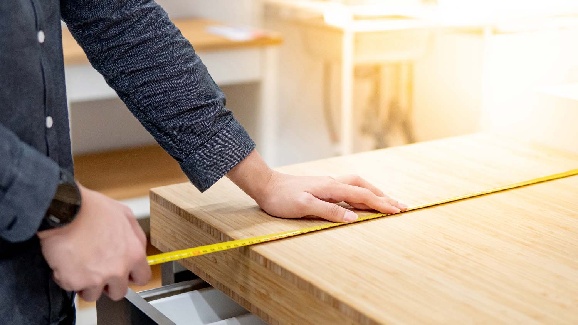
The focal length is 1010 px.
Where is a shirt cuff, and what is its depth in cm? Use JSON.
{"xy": [218, 156], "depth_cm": 142.5}
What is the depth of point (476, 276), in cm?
130.4
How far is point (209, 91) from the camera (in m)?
1.438
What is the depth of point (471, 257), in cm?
133.8
